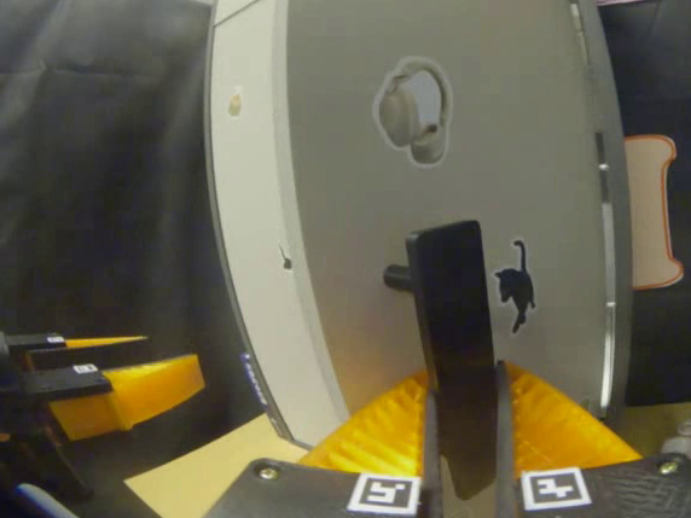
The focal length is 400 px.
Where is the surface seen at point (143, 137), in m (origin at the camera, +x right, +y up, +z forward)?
(-0.374, 0.216, 0.592)

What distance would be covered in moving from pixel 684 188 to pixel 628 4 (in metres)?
0.330

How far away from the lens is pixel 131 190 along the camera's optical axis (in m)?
0.601

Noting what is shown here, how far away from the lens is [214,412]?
2.258ft

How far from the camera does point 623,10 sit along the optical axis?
33.6cm

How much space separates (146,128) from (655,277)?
87.9 centimetres

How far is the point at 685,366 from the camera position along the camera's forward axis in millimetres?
454

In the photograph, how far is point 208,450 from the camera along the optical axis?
0.673 metres

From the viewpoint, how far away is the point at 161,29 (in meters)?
0.563

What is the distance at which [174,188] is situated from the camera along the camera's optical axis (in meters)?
0.634

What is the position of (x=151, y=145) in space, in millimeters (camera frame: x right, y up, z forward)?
(-357, 201, 602)

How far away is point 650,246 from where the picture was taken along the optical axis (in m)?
0.435

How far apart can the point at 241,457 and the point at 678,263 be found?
0.845 metres

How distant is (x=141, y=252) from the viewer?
0.619 m

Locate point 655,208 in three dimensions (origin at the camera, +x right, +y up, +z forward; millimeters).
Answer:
(426, 70, 412)

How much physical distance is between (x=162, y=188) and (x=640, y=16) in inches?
32.47
